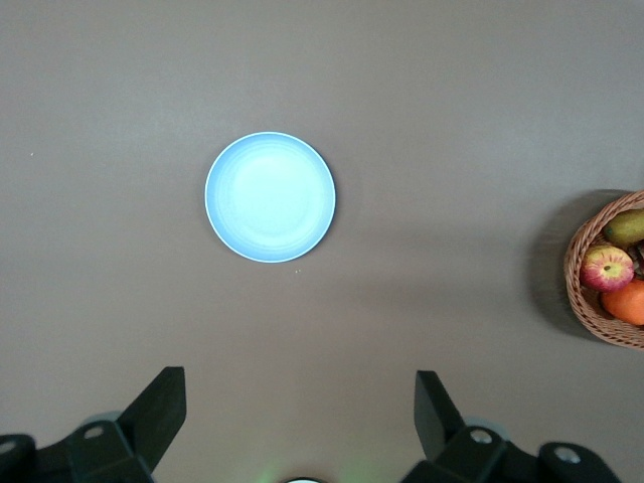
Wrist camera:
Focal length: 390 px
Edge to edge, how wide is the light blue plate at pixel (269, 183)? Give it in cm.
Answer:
Something like 19.7 cm.
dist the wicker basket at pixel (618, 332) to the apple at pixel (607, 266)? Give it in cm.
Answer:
roughly 12.0 cm
